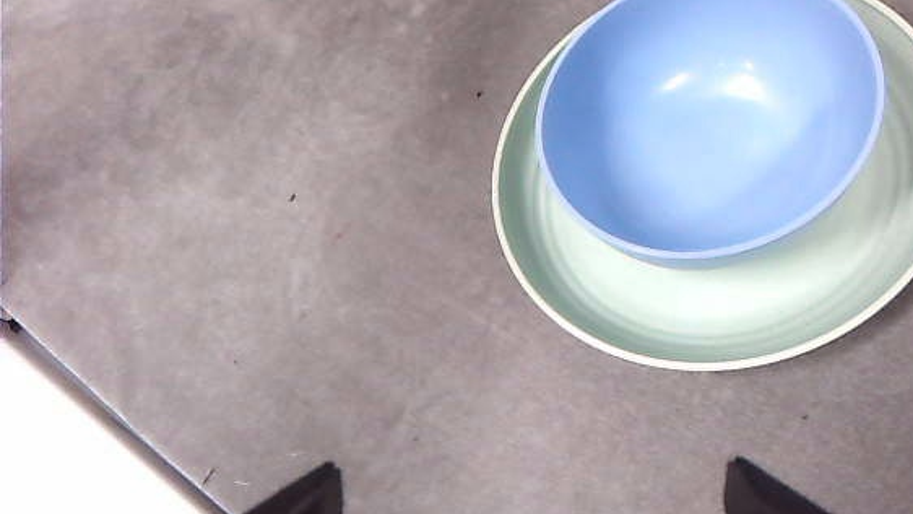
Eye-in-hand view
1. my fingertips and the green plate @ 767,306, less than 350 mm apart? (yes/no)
yes
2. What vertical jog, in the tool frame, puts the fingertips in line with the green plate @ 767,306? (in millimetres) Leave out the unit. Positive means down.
+42
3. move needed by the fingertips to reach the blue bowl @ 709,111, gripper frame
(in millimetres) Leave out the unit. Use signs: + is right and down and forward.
(+87, -32, +269)
